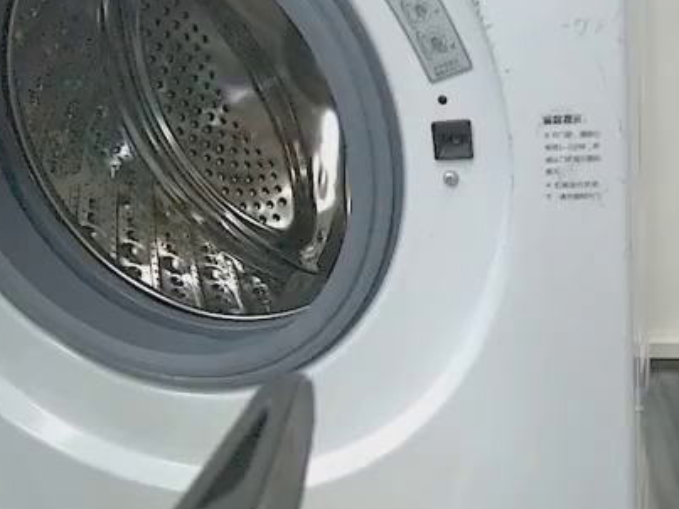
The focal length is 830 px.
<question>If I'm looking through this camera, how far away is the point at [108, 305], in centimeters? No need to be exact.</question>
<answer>Its depth is about 65 cm.</answer>
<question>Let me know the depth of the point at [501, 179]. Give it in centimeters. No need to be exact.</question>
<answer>Maybe 46 cm.</answer>
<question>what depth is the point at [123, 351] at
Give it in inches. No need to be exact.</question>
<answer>Depth: 25 in.</answer>
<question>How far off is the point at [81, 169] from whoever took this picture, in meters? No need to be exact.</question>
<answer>I'd say 0.71 m.</answer>
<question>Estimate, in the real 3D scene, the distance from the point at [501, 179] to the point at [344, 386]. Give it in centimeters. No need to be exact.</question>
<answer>approx 18 cm</answer>
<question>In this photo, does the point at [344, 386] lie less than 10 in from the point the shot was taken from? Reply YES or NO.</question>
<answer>NO</answer>
